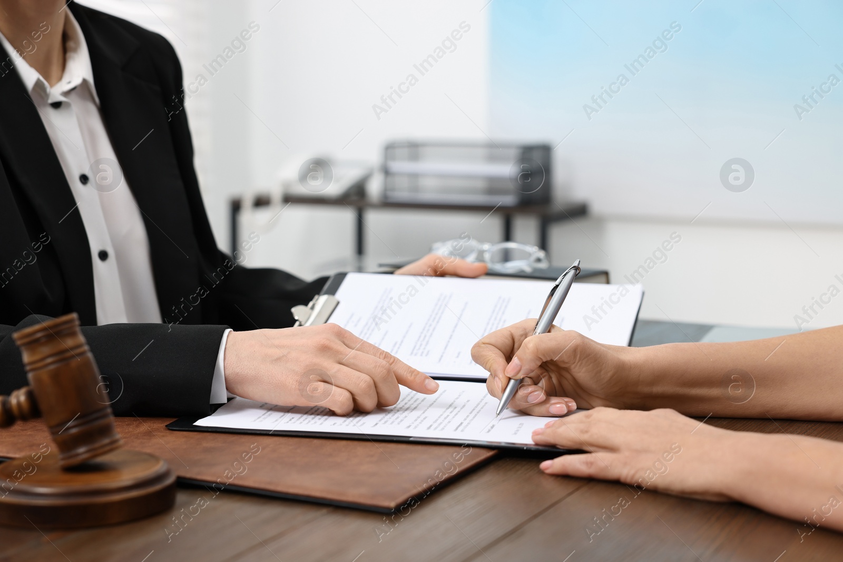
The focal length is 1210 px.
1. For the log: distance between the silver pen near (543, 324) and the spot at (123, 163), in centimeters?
around 56.1 centimetres
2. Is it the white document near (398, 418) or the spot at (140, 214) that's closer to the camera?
the white document near (398, 418)
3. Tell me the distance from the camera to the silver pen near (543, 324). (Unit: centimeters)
around 89.5 centimetres
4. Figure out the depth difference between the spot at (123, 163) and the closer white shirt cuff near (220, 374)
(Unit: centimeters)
around 38.3 centimetres
